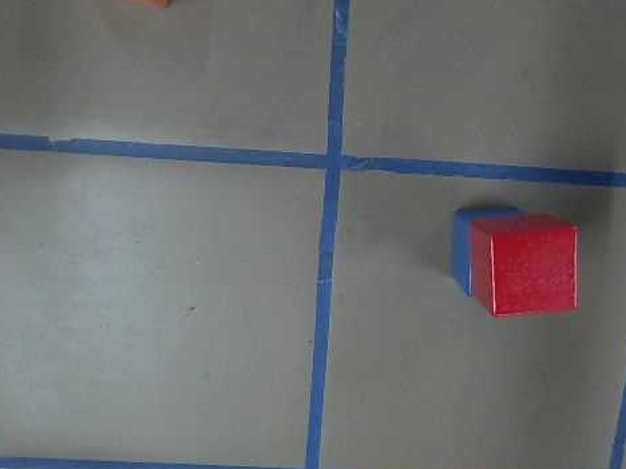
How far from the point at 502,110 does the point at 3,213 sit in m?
0.348

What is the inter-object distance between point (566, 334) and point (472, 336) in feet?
0.231

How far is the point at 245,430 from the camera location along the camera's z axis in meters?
0.465

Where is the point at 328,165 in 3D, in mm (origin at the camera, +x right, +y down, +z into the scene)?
(11, -48, 427)

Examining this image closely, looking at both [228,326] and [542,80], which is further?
[228,326]

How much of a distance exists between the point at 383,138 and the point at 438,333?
0.485 feet

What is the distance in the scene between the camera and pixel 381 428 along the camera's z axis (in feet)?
1.521

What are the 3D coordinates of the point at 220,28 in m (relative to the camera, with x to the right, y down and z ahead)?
(-0.060, -0.134, 0.411)

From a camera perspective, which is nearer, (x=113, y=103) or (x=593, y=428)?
(x=113, y=103)

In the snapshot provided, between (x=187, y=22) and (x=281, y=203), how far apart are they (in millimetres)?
132

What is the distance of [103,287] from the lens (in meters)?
0.445

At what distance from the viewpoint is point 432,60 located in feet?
1.356

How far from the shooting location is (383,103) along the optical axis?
0.419 meters

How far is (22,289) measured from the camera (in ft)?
1.461

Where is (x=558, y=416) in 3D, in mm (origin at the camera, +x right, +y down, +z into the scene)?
(188, 140, 461)

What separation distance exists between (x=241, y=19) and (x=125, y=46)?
78 millimetres

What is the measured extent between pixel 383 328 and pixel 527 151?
0.529 feet

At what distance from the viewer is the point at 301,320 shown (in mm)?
448

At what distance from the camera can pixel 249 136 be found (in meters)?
0.424

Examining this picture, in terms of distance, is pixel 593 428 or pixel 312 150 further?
pixel 593 428

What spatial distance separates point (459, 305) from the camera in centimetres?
44.5
